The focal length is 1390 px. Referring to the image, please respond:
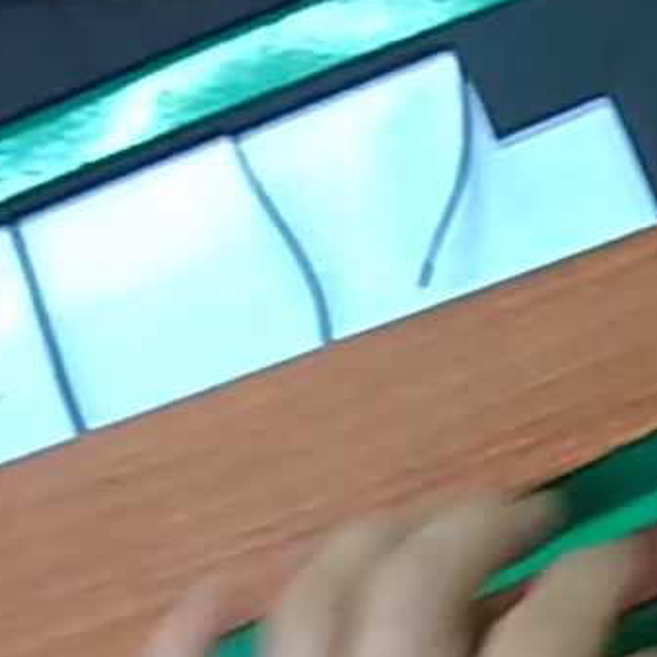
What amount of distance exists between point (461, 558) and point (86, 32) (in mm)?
225

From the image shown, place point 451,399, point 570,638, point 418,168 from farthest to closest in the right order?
point 418,168 → point 451,399 → point 570,638

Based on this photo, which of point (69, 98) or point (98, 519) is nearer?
point (98, 519)

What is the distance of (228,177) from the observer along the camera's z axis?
38.7cm

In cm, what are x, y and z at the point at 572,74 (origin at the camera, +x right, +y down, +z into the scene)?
(6.6, -6.7, 38.1)

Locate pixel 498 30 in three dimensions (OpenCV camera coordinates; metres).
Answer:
(0.046, -0.080, 0.387)

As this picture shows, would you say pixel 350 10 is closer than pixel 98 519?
No

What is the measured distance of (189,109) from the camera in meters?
0.396

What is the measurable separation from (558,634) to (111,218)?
0.662 feet

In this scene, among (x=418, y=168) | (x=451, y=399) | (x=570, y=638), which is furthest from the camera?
(x=418, y=168)

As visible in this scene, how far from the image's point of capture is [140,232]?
388 millimetres

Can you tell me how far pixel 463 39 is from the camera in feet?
1.273

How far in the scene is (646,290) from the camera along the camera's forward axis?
1.119 ft

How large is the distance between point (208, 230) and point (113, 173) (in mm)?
33

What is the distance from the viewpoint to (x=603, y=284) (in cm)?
34.3

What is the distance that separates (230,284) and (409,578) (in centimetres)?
15.3

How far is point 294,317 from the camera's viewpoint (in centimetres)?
37.1

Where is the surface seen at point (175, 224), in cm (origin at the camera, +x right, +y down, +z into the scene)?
(-4.1, -2.7, 38.6)

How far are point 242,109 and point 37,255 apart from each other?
2.69 inches

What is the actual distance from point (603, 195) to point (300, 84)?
8.8cm

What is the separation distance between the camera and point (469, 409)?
34.2 centimetres

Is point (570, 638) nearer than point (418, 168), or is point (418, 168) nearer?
point (570, 638)

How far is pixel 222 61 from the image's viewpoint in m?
0.399
